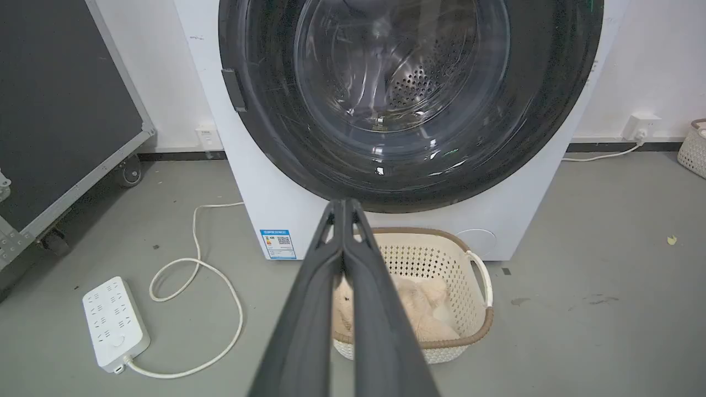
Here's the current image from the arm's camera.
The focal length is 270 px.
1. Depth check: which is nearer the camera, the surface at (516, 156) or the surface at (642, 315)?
surface at (516, 156)
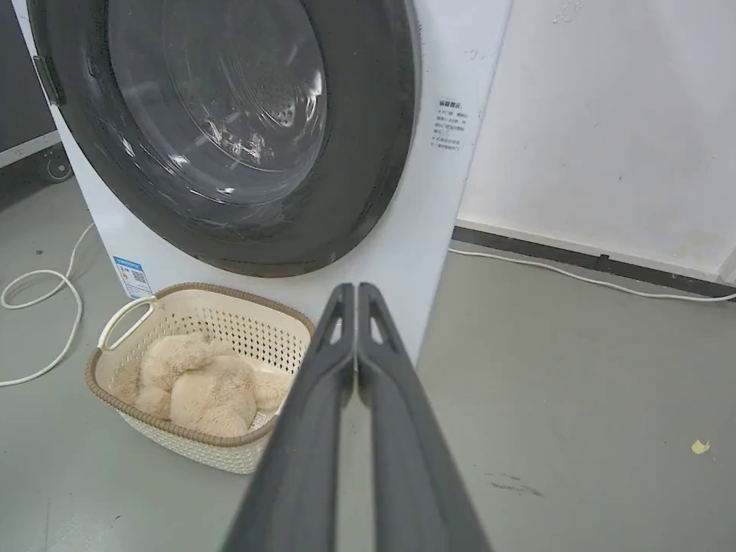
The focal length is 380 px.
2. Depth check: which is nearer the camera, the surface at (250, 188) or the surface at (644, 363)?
surface at (250, 188)
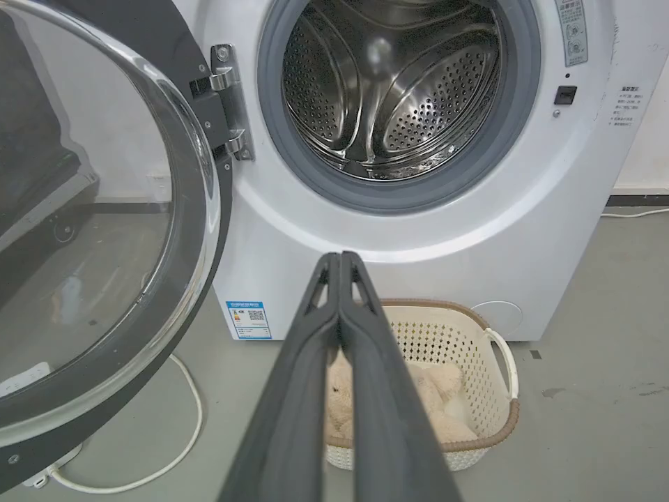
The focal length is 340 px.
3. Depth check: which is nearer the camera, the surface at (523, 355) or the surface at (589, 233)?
surface at (589, 233)
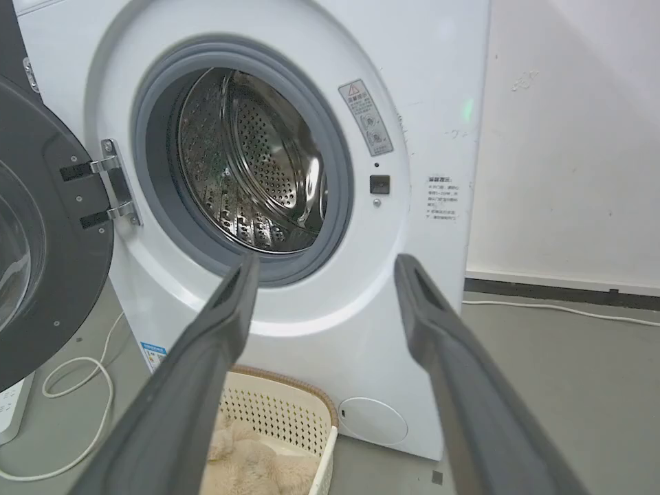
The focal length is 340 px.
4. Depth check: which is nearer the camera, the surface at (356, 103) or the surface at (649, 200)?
surface at (356, 103)
